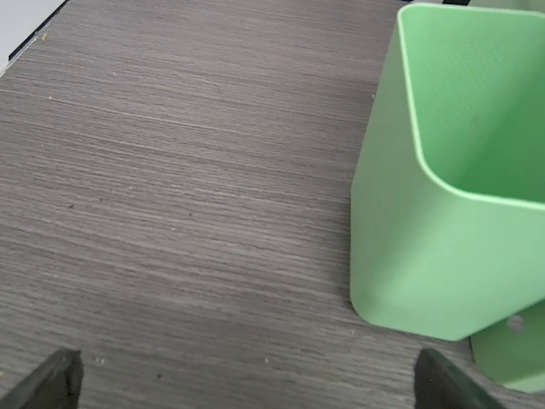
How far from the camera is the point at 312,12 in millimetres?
329

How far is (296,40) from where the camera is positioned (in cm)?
30.0

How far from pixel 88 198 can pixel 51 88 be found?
0.103m

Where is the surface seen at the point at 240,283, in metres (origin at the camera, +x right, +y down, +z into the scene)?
(-0.017, 0.036, 0.175)

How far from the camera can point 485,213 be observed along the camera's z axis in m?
0.088

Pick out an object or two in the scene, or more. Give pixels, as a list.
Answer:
- small green cup (512, 178)

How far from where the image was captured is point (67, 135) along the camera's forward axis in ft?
0.694

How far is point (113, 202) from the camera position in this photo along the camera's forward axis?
0.623 ft

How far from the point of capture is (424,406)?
0.333 feet

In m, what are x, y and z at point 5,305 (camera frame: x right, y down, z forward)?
(-0.124, 0.044, 0.154)

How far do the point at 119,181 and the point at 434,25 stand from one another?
17.5 cm

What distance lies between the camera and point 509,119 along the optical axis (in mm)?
157

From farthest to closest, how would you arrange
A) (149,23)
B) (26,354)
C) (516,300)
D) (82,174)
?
(149,23), (82,174), (26,354), (516,300)

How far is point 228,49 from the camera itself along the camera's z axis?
0.930 ft

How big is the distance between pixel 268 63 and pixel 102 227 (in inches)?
7.00

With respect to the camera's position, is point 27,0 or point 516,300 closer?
point 516,300

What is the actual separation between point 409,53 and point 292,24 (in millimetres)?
199

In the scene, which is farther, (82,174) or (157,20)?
(157,20)
